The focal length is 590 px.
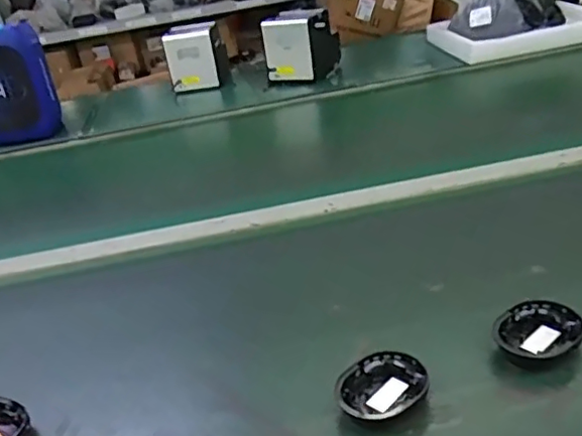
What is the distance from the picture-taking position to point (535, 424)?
50.9cm

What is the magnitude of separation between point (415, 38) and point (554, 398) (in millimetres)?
1365

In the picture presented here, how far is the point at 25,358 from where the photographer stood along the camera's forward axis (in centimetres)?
68.9

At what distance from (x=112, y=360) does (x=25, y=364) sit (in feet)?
0.355

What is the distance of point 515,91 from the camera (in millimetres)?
1373

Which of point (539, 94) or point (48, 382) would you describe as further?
point (539, 94)

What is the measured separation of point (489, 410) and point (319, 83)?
0.998 meters

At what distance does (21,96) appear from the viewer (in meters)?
1.286

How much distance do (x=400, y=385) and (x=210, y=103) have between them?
3.577 ft

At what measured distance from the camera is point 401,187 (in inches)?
35.10

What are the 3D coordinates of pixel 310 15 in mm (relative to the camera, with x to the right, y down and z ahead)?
(42, -453, 1339)

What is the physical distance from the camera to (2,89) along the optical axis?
50.08 inches

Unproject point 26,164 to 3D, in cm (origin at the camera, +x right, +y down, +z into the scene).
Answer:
(-60.4, -12.2, 133.8)

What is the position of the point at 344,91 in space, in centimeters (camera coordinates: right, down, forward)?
(12.1, -28.8, 135.4)

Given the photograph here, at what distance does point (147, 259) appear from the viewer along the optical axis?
85.0 cm

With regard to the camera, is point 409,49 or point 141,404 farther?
point 409,49

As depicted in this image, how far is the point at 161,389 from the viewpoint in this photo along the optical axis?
1.992 ft

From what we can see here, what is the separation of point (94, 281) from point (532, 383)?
22.54 inches

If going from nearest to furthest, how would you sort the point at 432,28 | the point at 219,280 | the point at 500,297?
the point at 500,297 < the point at 219,280 < the point at 432,28

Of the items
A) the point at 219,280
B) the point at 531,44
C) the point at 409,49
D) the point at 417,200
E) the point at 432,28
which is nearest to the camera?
the point at 219,280

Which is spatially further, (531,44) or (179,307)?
(531,44)

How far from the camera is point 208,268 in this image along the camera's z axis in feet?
2.622

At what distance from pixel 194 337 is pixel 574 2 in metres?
1.304
